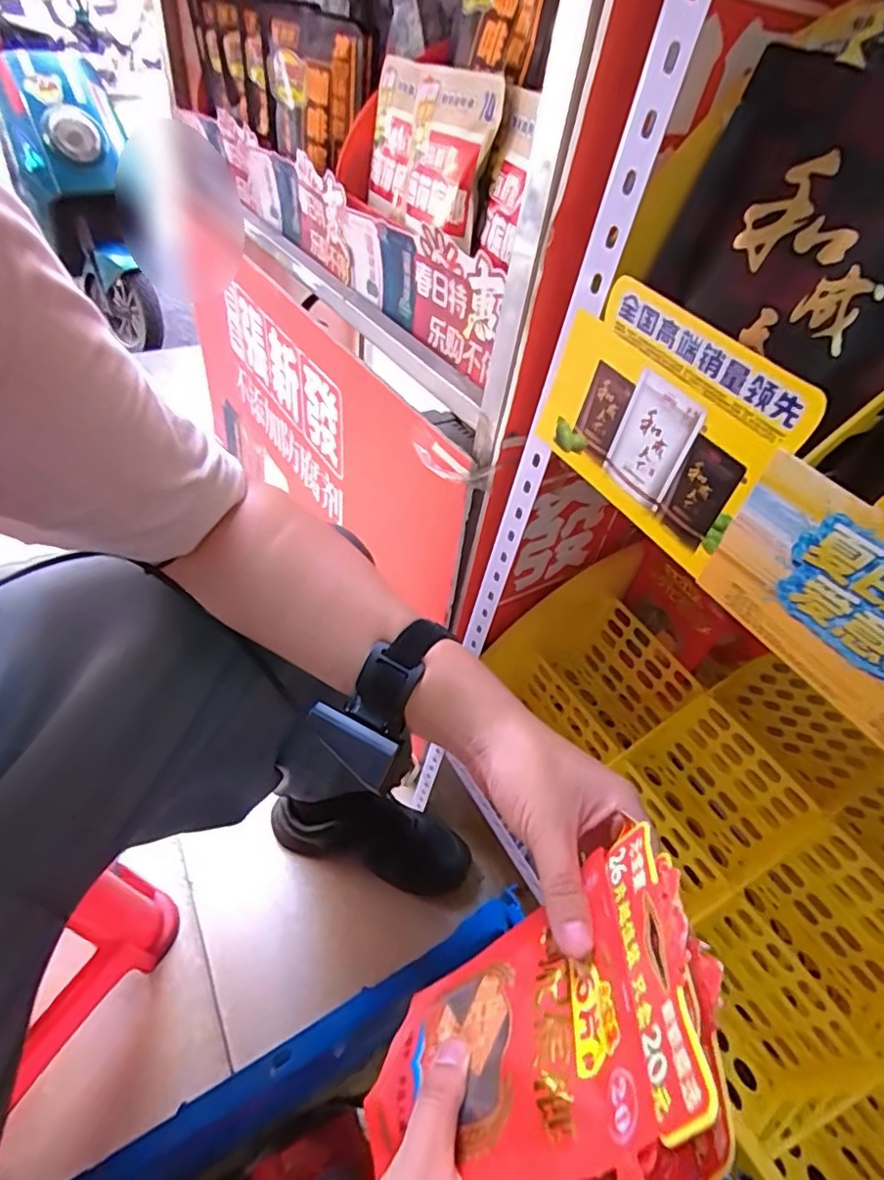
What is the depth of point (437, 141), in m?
0.491
